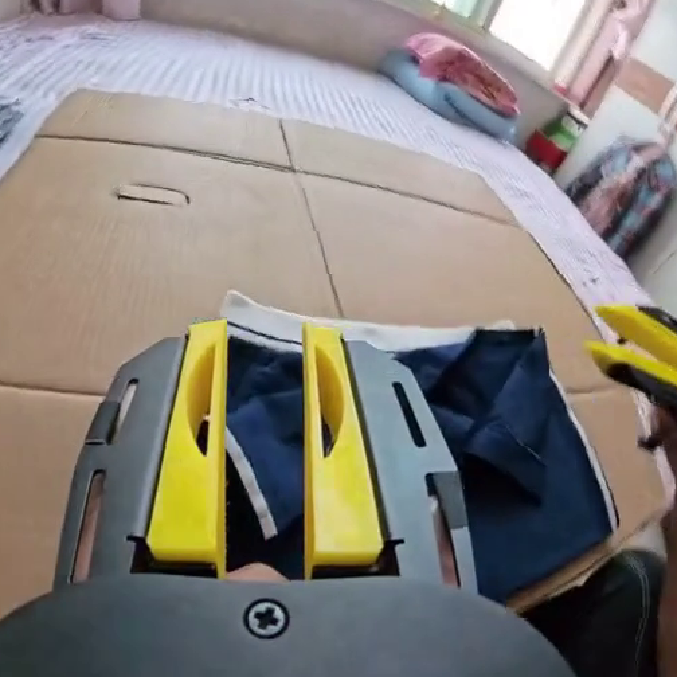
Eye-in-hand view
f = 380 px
farther from viewpoint pixel (59, 249) vs pixel (130, 59): pixel (130, 59)
measured depth of pixel (494, 313) (feet): 3.6
range to pixel (579, 276) (feet): 5.7
estimated depth of pixel (277, 10) (feet): 8.1
farther from camera (pixel (137, 195) vs pixel (431, 227)): pixel (431, 227)
